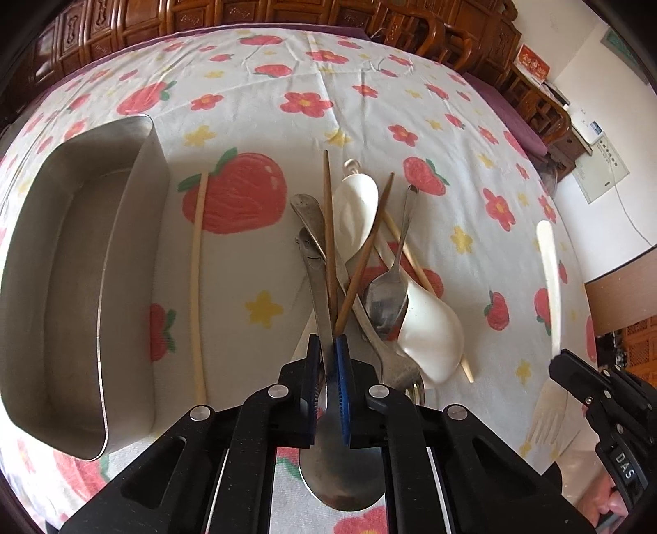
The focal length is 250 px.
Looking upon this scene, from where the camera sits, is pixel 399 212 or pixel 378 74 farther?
pixel 378 74

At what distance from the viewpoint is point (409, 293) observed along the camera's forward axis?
0.493ft

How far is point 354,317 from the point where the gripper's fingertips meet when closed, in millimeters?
27

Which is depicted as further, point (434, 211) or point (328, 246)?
point (434, 211)

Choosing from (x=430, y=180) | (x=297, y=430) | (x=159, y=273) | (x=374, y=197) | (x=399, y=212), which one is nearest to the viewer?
(x=297, y=430)

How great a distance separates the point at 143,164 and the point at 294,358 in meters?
0.145

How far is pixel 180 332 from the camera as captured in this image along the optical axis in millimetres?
128

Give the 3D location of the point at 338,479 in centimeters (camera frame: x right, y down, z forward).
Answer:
(0.4, 8.4, 8.2)

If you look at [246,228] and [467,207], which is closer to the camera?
[246,228]

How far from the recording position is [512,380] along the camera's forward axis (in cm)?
16.5

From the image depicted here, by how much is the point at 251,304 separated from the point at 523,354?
23.7 cm

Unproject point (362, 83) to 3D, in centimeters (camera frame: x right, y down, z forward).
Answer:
(4.6, -26.4, 26.3)

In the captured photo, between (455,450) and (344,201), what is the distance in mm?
162

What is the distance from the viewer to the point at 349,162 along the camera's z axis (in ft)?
0.650

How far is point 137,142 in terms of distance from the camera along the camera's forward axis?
130 mm

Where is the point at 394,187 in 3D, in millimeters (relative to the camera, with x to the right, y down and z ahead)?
(56, -78, 200)

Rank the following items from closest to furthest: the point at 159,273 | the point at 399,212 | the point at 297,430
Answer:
1. the point at 297,430
2. the point at 159,273
3. the point at 399,212

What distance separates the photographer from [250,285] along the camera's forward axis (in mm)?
147

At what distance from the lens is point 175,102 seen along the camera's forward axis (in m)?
0.190

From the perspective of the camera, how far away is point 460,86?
0.381 metres

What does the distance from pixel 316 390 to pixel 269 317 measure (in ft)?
0.227

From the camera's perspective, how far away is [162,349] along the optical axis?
0.399 feet

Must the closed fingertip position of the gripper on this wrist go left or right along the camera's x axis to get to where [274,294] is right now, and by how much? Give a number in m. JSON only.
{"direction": "left", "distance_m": 0.032}

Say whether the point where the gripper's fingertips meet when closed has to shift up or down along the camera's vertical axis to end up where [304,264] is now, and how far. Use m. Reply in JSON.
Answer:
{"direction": "up", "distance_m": 0.044}

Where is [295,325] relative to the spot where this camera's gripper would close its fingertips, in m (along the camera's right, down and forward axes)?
(-0.019, -0.008, 0.015)

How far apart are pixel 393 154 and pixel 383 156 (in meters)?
0.013

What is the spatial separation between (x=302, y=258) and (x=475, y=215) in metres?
0.180
